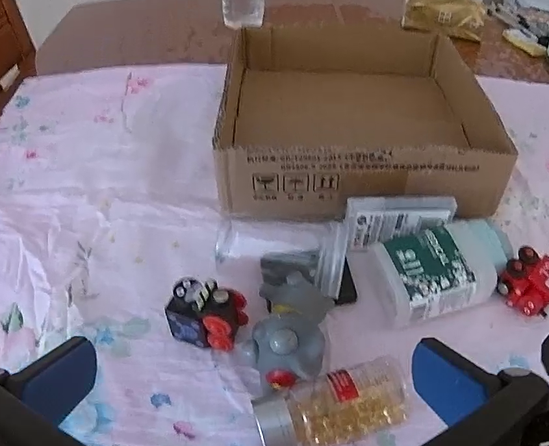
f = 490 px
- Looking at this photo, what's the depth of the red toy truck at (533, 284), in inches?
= 13.5
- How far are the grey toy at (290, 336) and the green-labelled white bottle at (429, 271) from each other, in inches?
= 4.6
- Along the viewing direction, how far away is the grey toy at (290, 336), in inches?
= 11.4
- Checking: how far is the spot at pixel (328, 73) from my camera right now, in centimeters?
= 57.3
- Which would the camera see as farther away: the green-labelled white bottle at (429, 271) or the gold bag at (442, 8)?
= gold bag
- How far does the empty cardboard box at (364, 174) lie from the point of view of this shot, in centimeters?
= 38.2
